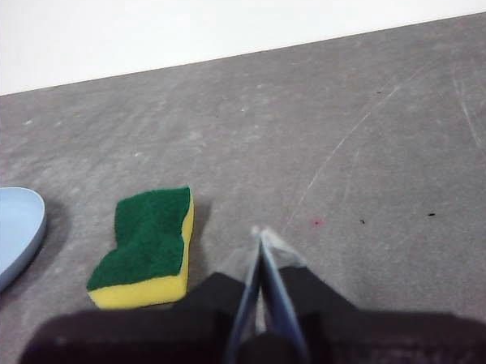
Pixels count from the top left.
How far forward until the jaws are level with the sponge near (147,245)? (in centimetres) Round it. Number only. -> 12
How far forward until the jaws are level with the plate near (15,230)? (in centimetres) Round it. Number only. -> 21
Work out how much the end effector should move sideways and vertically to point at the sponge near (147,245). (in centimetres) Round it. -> left 8 and down 8
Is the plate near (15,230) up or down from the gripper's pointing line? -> down
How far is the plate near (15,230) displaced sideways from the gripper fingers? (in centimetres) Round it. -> left 25
